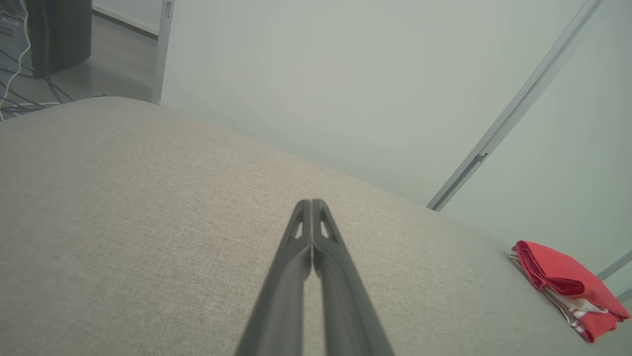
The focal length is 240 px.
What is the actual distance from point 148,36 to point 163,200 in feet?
9.534

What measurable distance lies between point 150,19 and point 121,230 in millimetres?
2895

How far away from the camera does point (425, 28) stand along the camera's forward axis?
610 mm

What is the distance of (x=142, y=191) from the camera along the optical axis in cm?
24.2

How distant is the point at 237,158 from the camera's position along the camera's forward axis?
374 millimetres

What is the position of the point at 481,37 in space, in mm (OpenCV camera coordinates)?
(436, -400, 622)

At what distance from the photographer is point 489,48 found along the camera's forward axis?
0.636 metres

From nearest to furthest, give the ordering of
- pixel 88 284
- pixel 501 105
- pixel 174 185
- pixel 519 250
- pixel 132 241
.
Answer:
pixel 88 284 → pixel 132 241 → pixel 174 185 → pixel 519 250 → pixel 501 105

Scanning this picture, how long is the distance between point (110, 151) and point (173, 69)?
0.486 meters

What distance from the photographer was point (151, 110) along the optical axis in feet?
1.296

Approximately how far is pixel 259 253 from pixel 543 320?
44.6cm

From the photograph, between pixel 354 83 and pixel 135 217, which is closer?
pixel 135 217

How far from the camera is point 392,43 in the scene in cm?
62.6

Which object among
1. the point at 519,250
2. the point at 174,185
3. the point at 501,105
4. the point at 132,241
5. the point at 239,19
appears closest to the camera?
the point at 132,241

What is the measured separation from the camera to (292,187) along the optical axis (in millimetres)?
363

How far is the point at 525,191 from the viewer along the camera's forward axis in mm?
867

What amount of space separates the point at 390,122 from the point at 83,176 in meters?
0.701

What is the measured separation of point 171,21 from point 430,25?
65.7 centimetres

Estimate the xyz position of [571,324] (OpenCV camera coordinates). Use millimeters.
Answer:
(432, 232, 382)

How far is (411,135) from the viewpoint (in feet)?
2.470

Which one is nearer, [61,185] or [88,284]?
[88,284]

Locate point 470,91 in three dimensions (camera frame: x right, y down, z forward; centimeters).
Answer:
(44.7, -28.1, 69.1)

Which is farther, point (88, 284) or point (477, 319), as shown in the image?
point (477, 319)
